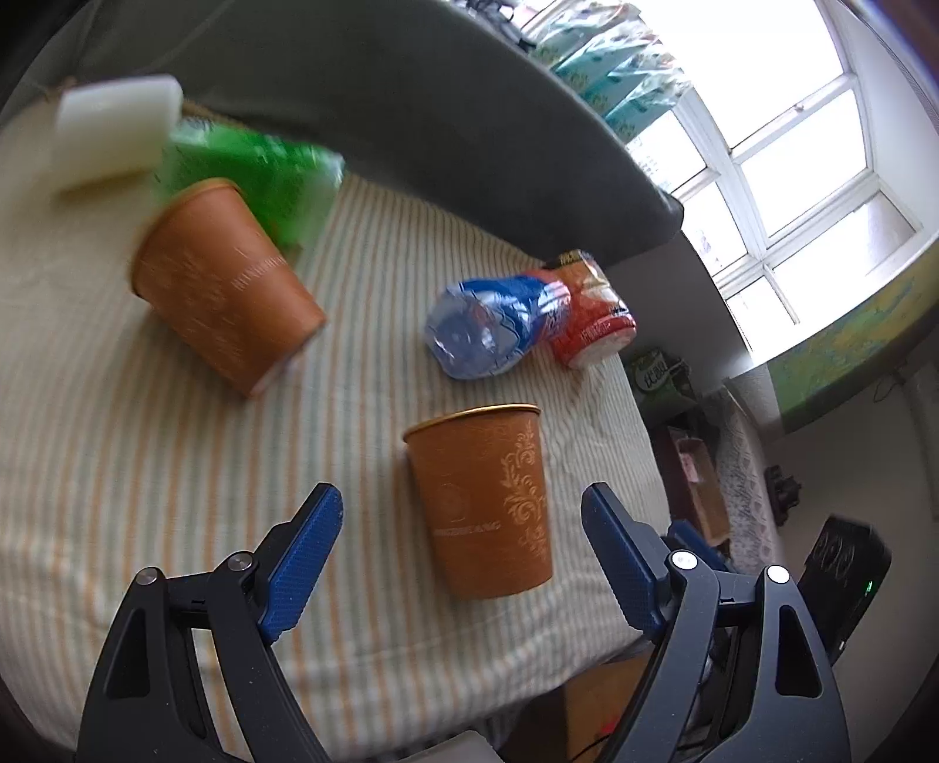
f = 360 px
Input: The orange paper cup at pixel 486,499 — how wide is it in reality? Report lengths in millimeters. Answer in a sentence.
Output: The span of the orange paper cup at pixel 486,499 from edge to edge is 58 mm.
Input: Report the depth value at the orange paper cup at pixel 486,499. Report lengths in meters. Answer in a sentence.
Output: Relative to the camera, the orange paper cup at pixel 486,499 sits at a depth of 0.145 m.
